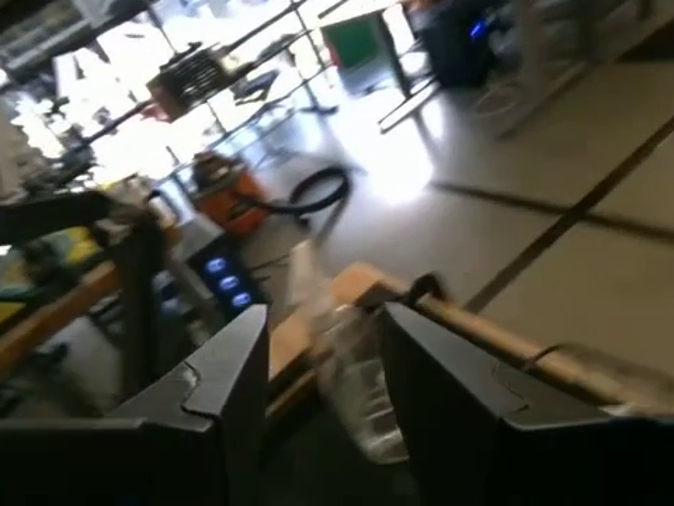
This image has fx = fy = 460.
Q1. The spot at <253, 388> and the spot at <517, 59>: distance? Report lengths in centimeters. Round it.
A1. Approx. 375 cm

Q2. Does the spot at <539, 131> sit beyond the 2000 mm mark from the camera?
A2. Yes

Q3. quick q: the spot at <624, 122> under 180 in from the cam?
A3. Yes

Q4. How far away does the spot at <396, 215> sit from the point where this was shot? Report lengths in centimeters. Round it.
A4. Approx. 265 cm

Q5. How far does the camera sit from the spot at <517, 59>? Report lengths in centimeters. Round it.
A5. Approx. 333 cm

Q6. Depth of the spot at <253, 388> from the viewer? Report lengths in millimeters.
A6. Approx. 79 mm

